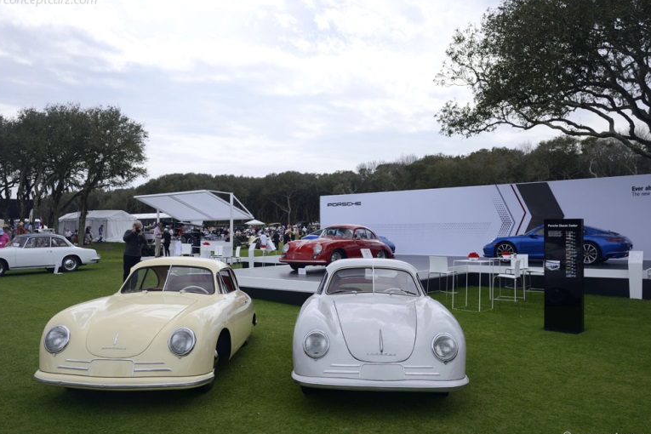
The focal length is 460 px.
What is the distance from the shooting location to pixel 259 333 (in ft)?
23.6

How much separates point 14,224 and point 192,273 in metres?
42.0

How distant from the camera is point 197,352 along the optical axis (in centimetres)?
405

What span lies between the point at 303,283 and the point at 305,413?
5.85 meters

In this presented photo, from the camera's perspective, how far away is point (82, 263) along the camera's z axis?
16.6m

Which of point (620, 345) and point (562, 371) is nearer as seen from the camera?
point (562, 371)

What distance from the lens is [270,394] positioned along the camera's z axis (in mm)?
4502

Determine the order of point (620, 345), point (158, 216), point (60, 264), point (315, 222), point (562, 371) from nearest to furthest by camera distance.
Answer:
1. point (562, 371)
2. point (620, 345)
3. point (60, 264)
4. point (158, 216)
5. point (315, 222)

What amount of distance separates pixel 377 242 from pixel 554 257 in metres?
5.65

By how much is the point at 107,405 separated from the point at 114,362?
548 millimetres

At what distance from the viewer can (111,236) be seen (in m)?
38.2

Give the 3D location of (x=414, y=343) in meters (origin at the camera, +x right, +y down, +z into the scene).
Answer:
(0.77, 1.09, 3.99)

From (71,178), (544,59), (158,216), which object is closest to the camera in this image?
(544,59)

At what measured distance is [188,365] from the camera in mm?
3971

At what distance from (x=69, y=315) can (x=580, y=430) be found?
15.2 ft

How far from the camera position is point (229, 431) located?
364 centimetres

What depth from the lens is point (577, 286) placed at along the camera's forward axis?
7259 millimetres

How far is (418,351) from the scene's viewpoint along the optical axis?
3.94 meters

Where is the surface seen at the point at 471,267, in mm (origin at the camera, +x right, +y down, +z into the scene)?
(4251, 1471, 13416)

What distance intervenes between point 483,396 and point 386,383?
1333mm

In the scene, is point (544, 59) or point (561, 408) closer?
point (561, 408)

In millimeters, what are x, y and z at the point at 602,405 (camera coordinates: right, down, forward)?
(2562, 1741, 4252)

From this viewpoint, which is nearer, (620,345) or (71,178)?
(620,345)
